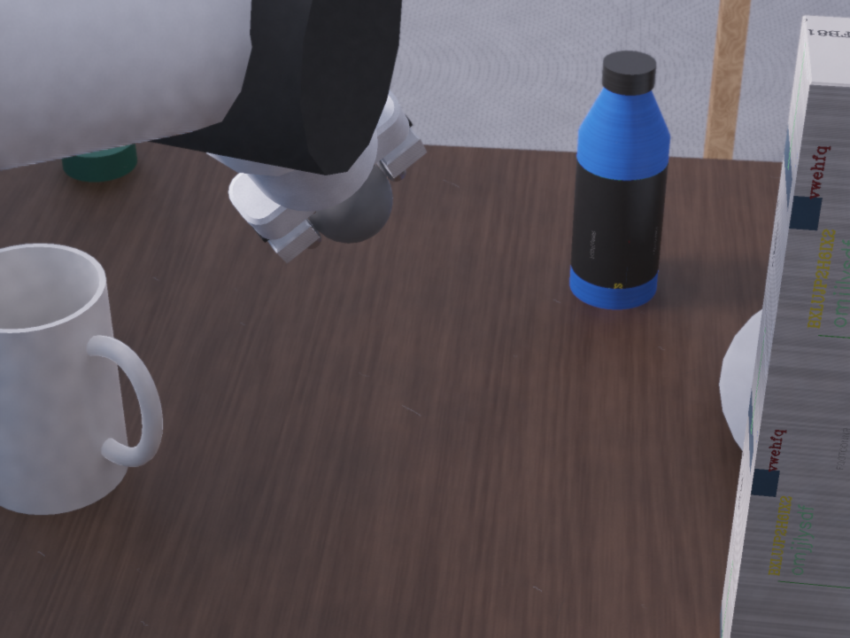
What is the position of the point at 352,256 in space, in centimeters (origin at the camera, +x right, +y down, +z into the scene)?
(-4.5, -3.9, 105.8)

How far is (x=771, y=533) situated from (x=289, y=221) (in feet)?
0.822

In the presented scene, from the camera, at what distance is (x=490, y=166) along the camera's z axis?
3.773ft

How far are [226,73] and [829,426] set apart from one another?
0.913ft

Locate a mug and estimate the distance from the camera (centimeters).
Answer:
(64, 384), 82.1 centimeters

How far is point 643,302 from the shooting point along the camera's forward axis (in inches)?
39.93

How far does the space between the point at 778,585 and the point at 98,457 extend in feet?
1.145

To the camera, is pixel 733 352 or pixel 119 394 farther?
pixel 733 352

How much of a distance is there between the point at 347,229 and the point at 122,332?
23.8 centimetres

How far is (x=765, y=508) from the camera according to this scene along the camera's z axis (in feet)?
2.264

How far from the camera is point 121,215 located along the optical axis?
1098mm

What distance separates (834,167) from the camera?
59.7cm

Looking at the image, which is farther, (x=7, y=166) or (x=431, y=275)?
(x=431, y=275)

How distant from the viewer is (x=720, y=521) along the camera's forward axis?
85.7cm

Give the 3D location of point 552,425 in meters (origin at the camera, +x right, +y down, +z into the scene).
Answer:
(0.069, 0.058, 0.920)

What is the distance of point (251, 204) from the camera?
74.5 cm

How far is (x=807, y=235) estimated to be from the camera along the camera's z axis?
614 millimetres

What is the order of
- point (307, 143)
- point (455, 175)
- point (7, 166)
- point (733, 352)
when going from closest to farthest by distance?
1. point (7, 166)
2. point (307, 143)
3. point (733, 352)
4. point (455, 175)
